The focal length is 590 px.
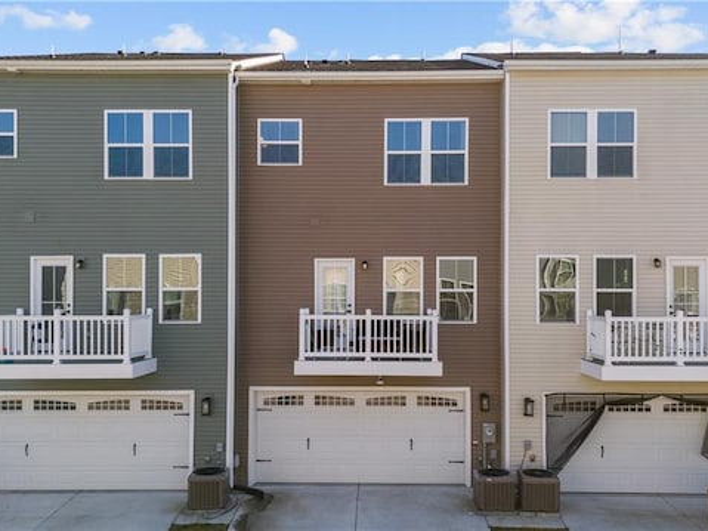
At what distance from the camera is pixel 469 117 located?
38.4ft

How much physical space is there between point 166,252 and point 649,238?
932 cm

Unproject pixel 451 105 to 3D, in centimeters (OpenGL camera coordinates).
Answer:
(195, 319, -1174)

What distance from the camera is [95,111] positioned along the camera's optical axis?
11.6m

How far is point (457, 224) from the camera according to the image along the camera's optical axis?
11626mm

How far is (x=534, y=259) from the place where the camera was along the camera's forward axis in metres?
11.3

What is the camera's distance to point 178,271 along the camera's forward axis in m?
11.5

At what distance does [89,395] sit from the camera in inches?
455

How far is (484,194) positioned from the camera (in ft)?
38.0

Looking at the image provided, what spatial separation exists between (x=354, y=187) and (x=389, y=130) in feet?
4.40

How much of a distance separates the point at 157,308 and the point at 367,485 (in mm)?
5379

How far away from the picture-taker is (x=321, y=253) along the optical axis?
11.7m

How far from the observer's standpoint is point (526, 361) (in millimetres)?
11259

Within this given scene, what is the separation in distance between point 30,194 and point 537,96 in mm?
10014

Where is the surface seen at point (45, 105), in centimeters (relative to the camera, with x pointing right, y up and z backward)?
(-602, 311, -1163)

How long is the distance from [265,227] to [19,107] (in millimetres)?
5285

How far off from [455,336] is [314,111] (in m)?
5.29

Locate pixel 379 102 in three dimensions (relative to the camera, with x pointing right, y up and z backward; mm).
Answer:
(506, 3257, -11788)
